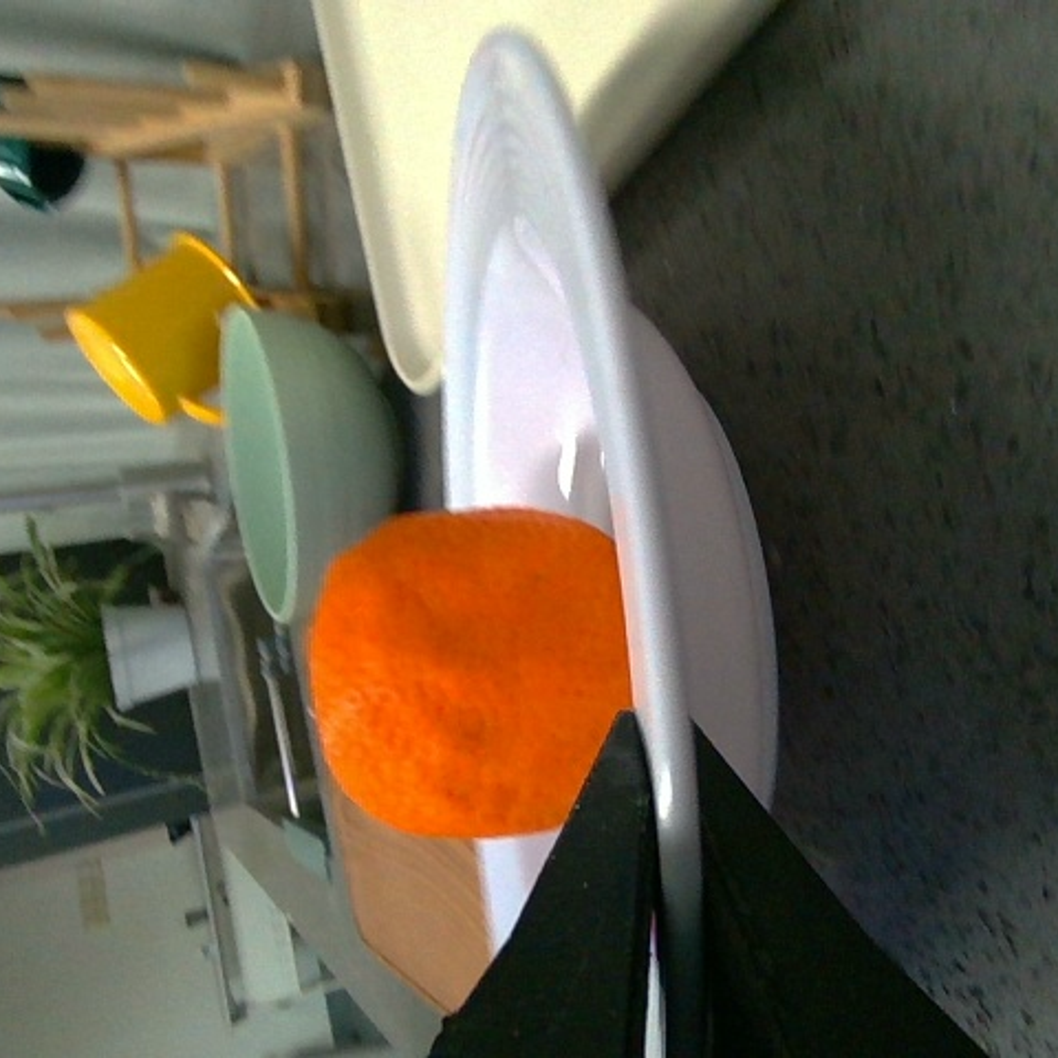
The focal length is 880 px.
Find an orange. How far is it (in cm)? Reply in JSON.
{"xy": [470, 655], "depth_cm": 15.3}
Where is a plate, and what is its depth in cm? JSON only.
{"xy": [622, 468], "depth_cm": 8.1}
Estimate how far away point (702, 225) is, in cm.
18.5
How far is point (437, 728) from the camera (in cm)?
15.0
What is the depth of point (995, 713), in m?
0.14
